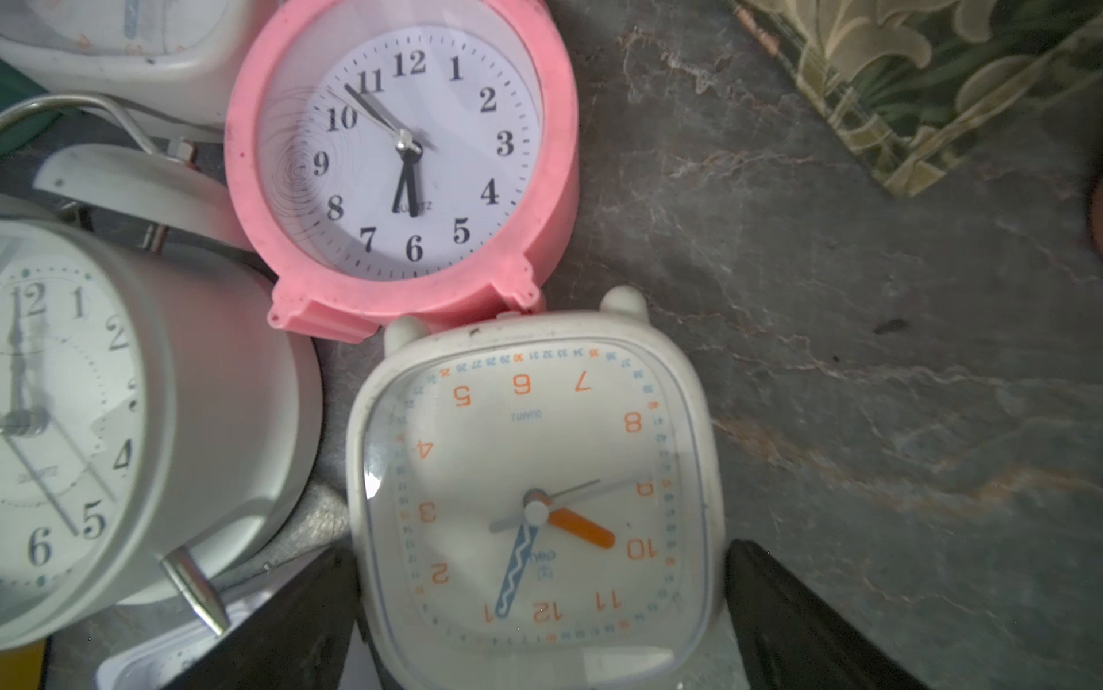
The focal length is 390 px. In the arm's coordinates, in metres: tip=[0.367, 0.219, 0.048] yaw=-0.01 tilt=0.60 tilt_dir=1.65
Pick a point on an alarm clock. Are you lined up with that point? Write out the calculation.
Alarm clock: pixel (537, 501)
Where the gripper would land if lowered vertically: (542, 563)
Offset right in the image ≈ -0.001 m
Offset up in the image ≈ 0.015 m
Image right, in the arm's axes = (cos(yaw), sin(yaw)) = (cos(-0.01), sin(-0.01)) = (1.000, -0.010)
Image up, in the arm's axes = (-sin(yaw), cos(yaw)) = (0.010, 1.000)
Move = offset right × image right + offset up × image up = -0.001 × (1.000, -0.010) + 0.015 × (0.010, 1.000) = (-0.001, 0.015) m
Target = tip + move = (0.367, 0.219) + (-0.001, 0.015) = (0.366, 0.234) m
Length of the move = √((-0.001)² + 0.015²) = 0.015 m
Lined up (within 0.02 m)? 0.015 < 0.02, so yes
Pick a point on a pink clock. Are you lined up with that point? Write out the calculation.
Pink clock: pixel (404, 113)
Where the gripper would land if lowered vertically: (542, 563)
Offset right in the image ≈ -0.046 m
Offset up in the image ≈ 0.122 m
Image right, in the arm's axes = (cos(yaw), sin(yaw)) = (cos(-0.01), sin(-0.01)) = (1.000, -0.010)
Image up, in the arm's axes = (-sin(yaw), cos(yaw)) = (0.010, 1.000)
Move = offset right × image right + offset up × image up = -0.046 × (1.000, -0.010) + 0.122 × (0.010, 1.000) = (-0.045, 0.122) m
Target = tip + move = (0.367, 0.219) + (-0.045, 0.122) = (0.322, 0.341) m
Length of the move = √((-0.045)² + 0.122²) = 0.130 m
Lined up (within 0.02 m)? 0.130 ≥ 0.02, so no
